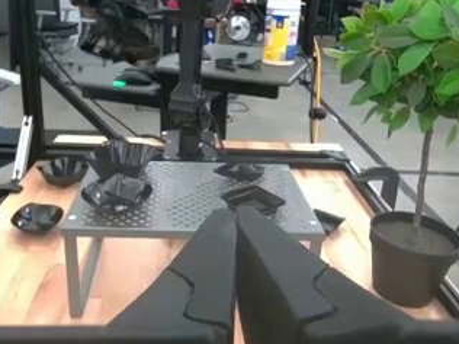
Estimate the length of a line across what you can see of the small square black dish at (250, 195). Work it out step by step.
Real span: about 7.8 cm
Edge pixels: (224, 194), (283, 204)
Span in pixels = sqrt((283 - 224)^2 + (204 - 194)^2) = 60 px
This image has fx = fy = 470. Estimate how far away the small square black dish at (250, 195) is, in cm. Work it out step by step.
Distance = focal length * real span / span in pixels = 470 * 7.8 / 60 = 61.1 cm
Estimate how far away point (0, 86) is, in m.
2.204
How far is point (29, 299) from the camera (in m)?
0.638
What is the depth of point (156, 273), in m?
0.704
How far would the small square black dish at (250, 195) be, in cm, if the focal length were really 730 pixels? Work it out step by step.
Distance = focal length * real span / span in pixels = 730 * 7.8 / 60 = 94.9 cm
